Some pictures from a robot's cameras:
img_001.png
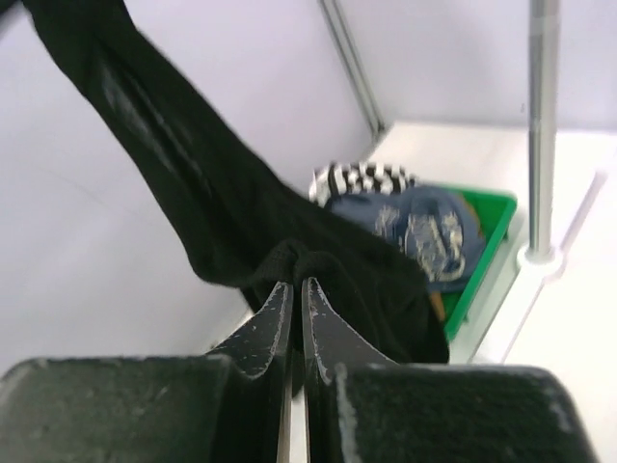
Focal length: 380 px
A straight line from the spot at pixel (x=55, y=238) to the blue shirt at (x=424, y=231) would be 0.528 m long.
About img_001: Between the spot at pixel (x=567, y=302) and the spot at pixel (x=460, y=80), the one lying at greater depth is the spot at pixel (x=460, y=80).
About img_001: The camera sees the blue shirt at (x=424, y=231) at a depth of 0.552 m.
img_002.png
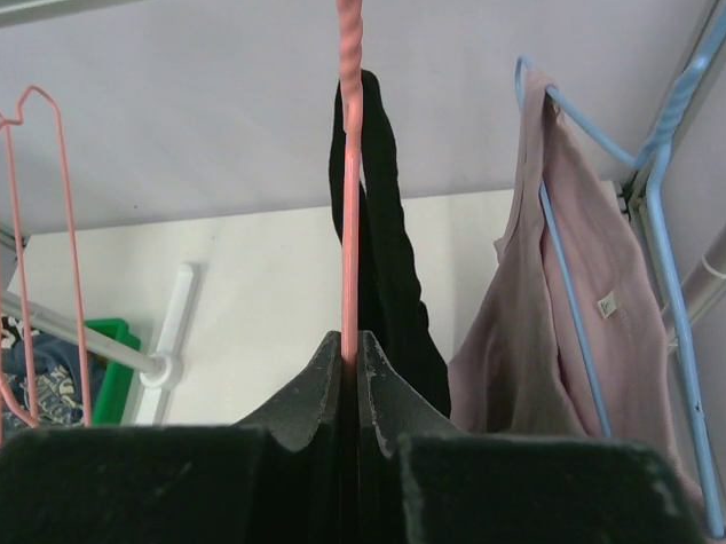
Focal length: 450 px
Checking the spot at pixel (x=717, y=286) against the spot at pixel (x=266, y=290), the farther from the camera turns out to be the spot at pixel (x=266, y=290).
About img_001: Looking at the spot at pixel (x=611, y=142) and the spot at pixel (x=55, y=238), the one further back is the spot at pixel (x=611, y=142).
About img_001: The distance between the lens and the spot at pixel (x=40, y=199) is 0.505 m.
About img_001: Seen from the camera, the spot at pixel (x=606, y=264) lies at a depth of 0.492 m.
